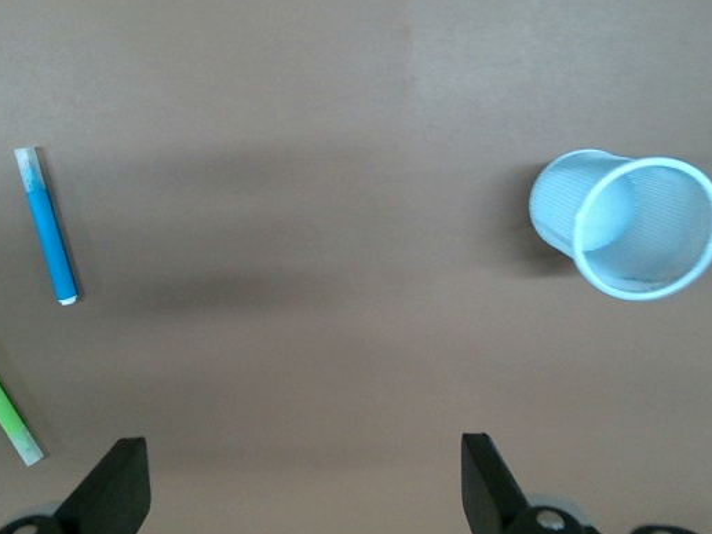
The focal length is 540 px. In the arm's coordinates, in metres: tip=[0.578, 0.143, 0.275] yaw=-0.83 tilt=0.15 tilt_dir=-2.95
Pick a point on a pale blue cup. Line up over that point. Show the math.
Pale blue cup: pixel (638, 223)
Going straight down, the gripper lands at: (349, 244)
Offset right in the picture ≈ 0.218 m
Offset up in the picture ≈ 0.020 m
Picture right, in the arm's axes = (cos(yaw), sin(yaw)) = (cos(-0.83), sin(-0.83)) = (0.675, -0.738)
Picture up, in the arm's axes = (-sin(yaw), cos(yaw)) = (0.738, 0.675)
Move = offset right × picture right + offset up × picture up = 0.218 × (0.675, -0.738) + 0.020 × (0.738, 0.675) = (0.162, -0.147) m
New position = tip + move = (0.578, 0.143) + (0.162, -0.147) = (0.740, -0.004) m
Distance to move = √(0.162² + (-0.147)²) = 0.219 m
Lined up before moving (within 0.02 m)? 0.219 ≥ 0.02, so no
